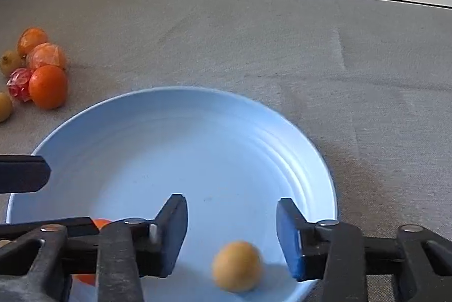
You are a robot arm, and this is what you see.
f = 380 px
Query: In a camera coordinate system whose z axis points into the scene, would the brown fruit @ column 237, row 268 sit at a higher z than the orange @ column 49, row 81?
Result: no
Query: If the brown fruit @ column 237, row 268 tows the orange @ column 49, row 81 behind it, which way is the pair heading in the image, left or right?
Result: right
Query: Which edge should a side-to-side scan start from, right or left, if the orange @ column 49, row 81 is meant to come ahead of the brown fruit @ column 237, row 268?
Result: left
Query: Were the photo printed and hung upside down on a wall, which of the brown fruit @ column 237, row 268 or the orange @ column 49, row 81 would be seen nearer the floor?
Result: the orange
